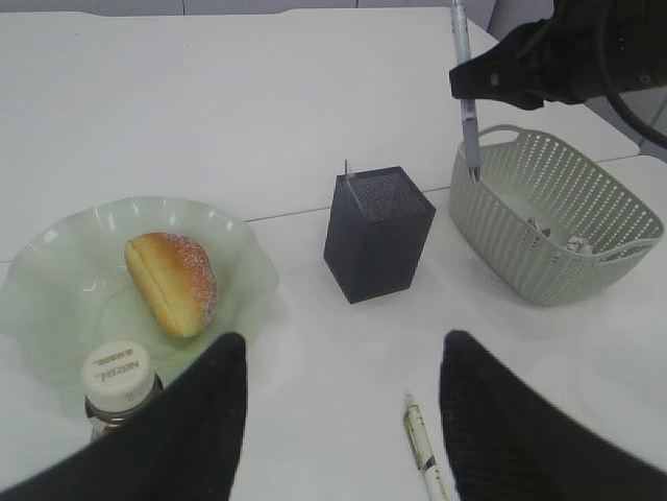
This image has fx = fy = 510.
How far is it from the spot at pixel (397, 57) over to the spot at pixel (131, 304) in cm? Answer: It comes to 70.4 centimetres.
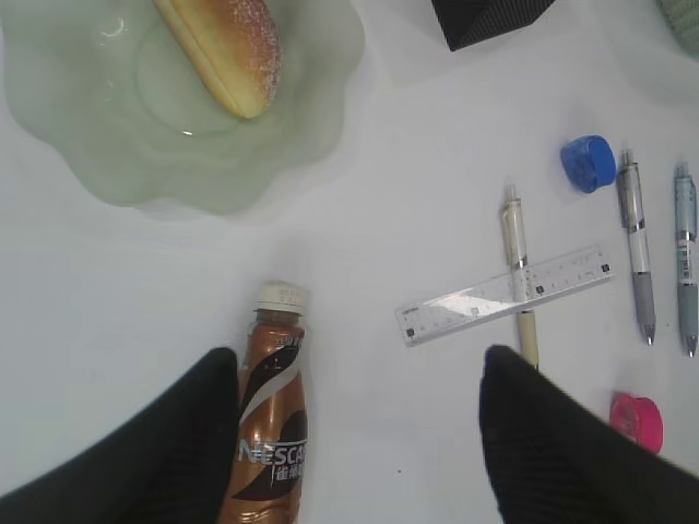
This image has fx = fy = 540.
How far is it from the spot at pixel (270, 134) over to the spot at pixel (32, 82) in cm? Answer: It comes to 14.8 centimetres.
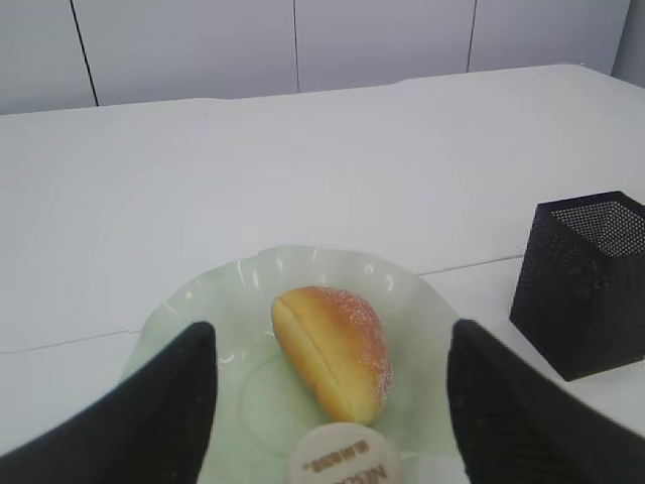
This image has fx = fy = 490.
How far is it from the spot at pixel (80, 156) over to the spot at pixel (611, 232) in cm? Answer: It comes to 66.3 centimetres.
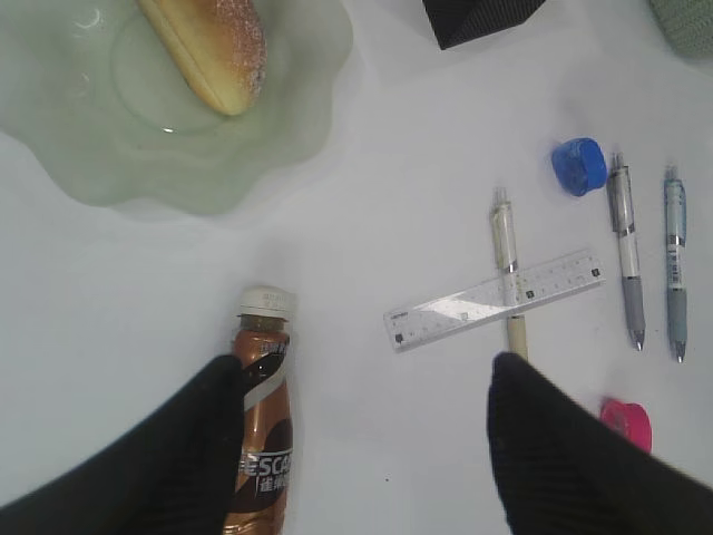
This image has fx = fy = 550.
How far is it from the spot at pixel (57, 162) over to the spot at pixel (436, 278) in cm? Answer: It comes to 25.5 centimetres.
